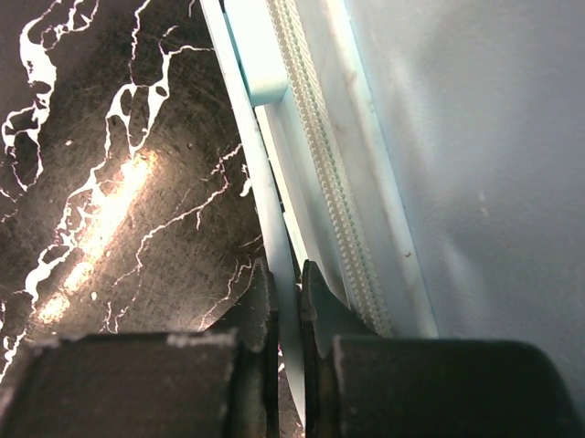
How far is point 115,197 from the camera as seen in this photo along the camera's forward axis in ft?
0.65

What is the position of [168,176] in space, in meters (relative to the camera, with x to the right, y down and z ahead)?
(-0.072, -0.026, 0.203)

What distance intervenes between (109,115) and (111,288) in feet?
0.32

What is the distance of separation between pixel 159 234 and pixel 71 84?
0.306 ft

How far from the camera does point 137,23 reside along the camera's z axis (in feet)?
0.64

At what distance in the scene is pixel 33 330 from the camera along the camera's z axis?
0.20 m

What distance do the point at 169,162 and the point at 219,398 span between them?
0.18 m

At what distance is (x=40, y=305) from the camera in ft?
0.65

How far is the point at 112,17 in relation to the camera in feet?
0.63

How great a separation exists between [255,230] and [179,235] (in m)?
0.04

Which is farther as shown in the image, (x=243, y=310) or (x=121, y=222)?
(x=121, y=222)

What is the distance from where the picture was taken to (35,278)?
19.6cm

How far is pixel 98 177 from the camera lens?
197 millimetres

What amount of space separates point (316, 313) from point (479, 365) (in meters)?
0.06

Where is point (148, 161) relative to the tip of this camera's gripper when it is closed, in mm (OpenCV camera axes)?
(-81, -54, 51)

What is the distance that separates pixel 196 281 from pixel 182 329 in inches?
1.20

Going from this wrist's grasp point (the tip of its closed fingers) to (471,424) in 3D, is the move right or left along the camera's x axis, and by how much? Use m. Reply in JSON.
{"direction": "right", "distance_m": 0.016}

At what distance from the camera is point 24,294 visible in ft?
0.64

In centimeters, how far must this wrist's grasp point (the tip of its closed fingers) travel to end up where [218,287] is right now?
8.0

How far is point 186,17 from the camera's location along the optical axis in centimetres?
19.8

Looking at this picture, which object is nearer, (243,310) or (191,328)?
(243,310)

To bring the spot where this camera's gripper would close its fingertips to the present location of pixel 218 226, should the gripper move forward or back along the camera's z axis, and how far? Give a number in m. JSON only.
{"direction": "forward", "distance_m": 0.061}

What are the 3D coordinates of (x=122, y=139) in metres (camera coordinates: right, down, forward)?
(-0.096, -0.047, 0.197)

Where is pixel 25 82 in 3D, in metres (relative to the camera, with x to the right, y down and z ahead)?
(-0.144, -0.074, 0.187)

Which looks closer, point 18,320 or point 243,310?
point 243,310
